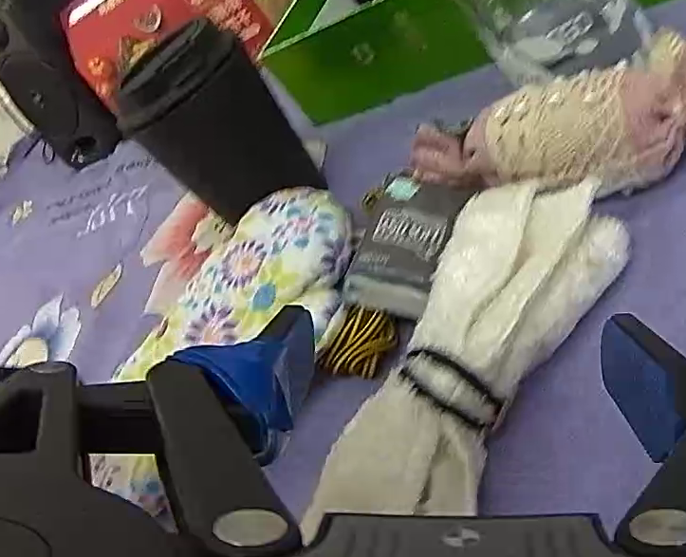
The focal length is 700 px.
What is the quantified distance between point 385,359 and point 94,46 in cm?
54.7

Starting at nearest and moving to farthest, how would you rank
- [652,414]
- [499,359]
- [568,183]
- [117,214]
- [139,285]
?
1. [652,414]
2. [499,359]
3. [568,183]
4. [139,285]
5. [117,214]

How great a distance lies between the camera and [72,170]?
2.662 ft

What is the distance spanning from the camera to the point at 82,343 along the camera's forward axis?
0.462m

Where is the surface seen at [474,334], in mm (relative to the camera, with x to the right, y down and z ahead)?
(40, 18, 217)

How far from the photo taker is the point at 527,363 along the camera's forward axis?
0.704ft

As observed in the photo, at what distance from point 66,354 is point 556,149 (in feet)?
1.189

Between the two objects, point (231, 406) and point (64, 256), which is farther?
point (64, 256)

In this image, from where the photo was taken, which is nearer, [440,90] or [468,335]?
[468,335]

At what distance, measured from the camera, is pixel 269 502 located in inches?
2.68

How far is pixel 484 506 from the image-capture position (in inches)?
8.07

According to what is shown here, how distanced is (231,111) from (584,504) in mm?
266

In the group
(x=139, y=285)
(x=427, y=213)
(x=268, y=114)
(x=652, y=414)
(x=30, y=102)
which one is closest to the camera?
(x=652, y=414)

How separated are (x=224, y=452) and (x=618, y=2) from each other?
10.20 inches

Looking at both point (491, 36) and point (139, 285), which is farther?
point (139, 285)

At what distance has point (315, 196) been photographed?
35.1 centimetres

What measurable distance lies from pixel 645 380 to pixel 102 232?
21.82 inches

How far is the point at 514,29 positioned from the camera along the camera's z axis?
269 millimetres

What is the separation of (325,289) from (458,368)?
0.354 feet

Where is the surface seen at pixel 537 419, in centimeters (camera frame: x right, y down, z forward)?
(6.0, 4.6, 21.5)

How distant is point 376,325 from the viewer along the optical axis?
280mm

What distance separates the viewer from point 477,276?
23.6cm

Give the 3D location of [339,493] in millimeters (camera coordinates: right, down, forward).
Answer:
(-3, 62, 199)
